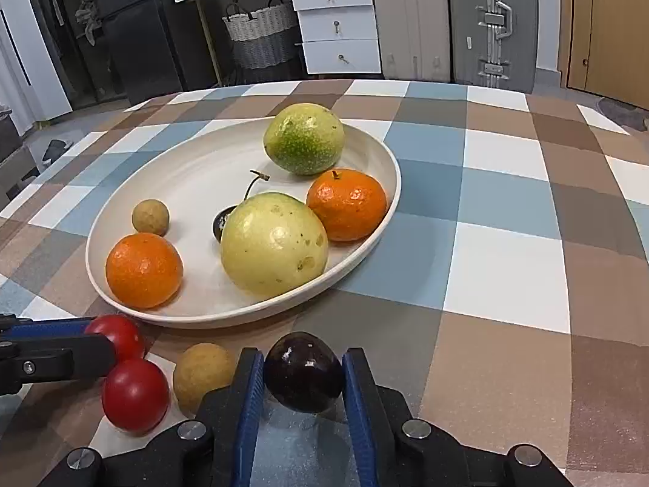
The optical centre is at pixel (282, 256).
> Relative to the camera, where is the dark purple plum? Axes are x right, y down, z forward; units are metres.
(0.001, 0.032, 0.113)
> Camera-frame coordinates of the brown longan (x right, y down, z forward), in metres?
(-0.039, 0.042, 0.140)
